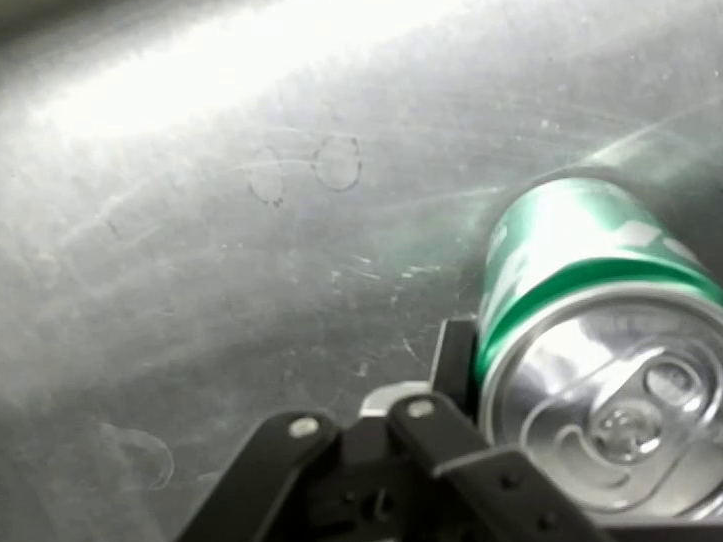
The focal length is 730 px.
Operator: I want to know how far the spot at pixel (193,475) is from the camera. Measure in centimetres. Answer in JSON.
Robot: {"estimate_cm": 26.7}
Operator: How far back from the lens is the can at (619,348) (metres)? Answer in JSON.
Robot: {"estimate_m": 0.130}
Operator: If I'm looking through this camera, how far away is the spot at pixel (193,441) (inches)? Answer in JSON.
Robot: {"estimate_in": 10.4}
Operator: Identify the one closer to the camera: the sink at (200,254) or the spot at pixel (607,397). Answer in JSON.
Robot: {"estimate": "spot at pixel (607,397)"}
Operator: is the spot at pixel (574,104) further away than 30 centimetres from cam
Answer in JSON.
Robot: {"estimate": false}
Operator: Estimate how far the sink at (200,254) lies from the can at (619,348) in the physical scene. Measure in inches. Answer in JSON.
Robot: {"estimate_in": 6.1}
